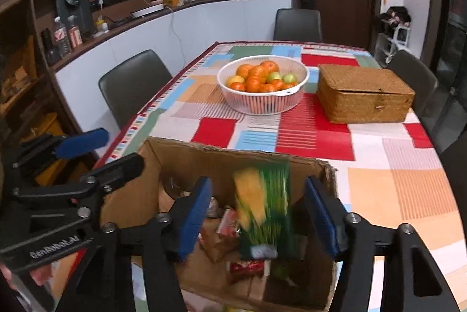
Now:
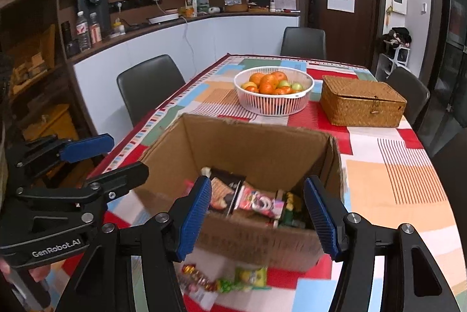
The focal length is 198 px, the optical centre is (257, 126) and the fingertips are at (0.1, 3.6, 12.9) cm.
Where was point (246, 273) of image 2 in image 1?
[234, 310]
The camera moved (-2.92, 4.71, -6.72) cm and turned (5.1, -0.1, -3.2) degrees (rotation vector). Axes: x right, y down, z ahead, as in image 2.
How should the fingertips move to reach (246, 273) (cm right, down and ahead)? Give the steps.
Match in image 1: (234, 310)
Lens distortion: too large to triangulate
Estimated depth ≈ 21.6 cm
Right of the camera ≈ -1.5 cm
Down from the camera ≈ 20.1 cm
From the fingertips = (right, down, depth) − fingertips = (-1.5, 20.1, 21.6) − (0.1, 3.6, 12.9) = (-1.6, 16.5, 8.7) cm
Would the fingertips close on that exact spot? no
